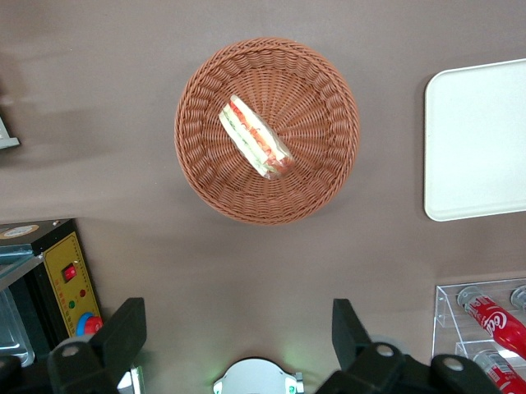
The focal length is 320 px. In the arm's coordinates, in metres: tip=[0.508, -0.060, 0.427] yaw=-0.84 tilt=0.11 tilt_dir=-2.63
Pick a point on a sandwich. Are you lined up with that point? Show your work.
Sandwich: pixel (255, 138)
Where the gripper would land: (262, 166)
Gap right in the image ≈ -0.007 m
Gap up in the image ≈ 0.058 m
Image right, in the arm's axes = (cos(yaw), sin(yaw)) = (cos(-0.84), sin(-0.84)) = (0.667, -0.745)
Image up, in the arm's axes = (-sin(yaw), cos(yaw)) = (0.745, 0.667)
Move = gap right × image right + gap up × image up = -0.007 × (0.667, -0.745) + 0.058 × (0.745, 0.667) = (0.039, 0.044) m
New position = tip + move = (0.508, -0.060) + (0.039, 0.044) = (0.547, -0.016) m
Length of the move = √(0.039² + 0.044²) = 0.059 m
Lined up (within 0.02 m)? 0.059 ≥ 0.02, so no
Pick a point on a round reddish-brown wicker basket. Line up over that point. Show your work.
Round reddish-brown wicker basket: pixel (329, 176)
Where the gripper would land: (262, 166)
Gap right in the image ≈ 0.114 m
Gap up in the image ≈ -0.012 m
Image right, in the arm's axes = (cos(yaw), sin(yaw)) = (cos(-0.84), sin(-0.84)) = (0.667, -0.745)
Image up, in the arm's axes = (-sin(yaw), cos(yaw)) = (0.745, 0.667)
Move = gap right × image right + gap up × image up = 0.114 × (0.667, -0.745) + (-0.012) × (0.745, 0.667) = (0.067, -0.093) m
New position = tip + move = (0.508, -0.060) + (0.067, -0.093) = (0.575, -0.153) m
Length of the move = √(0.067² + (-0.093)²) = 0.115 m
Lined up before the move (within 0.02 m)? 0.115 ≥ 0.02, so no
